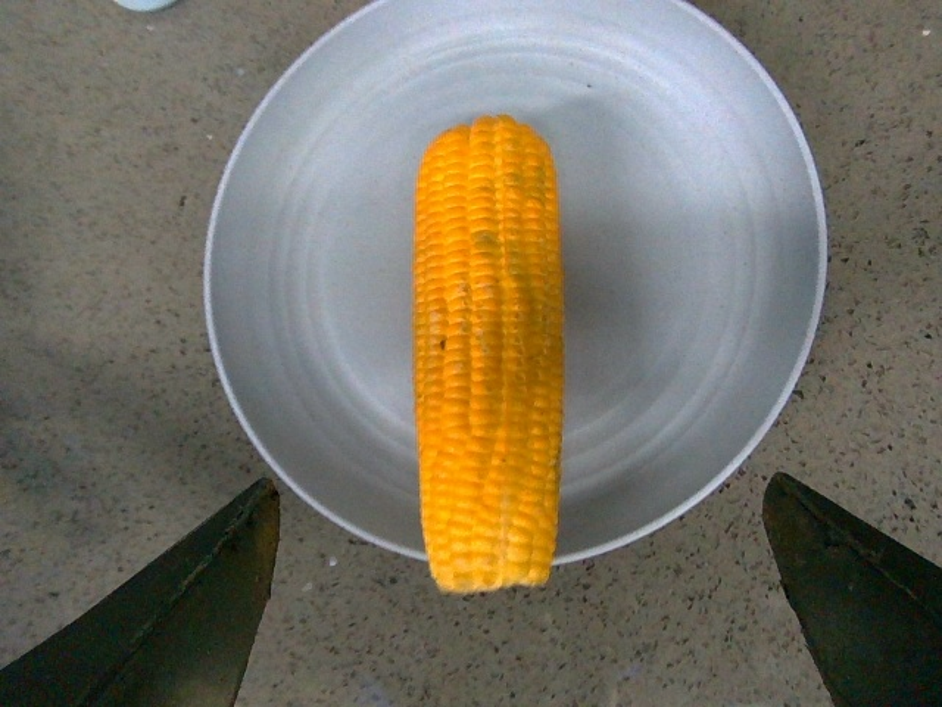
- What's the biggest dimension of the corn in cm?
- approximately 15.0 centimetres
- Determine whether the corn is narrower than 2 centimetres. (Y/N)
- N
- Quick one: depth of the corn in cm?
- approximately 18.1 centimetres
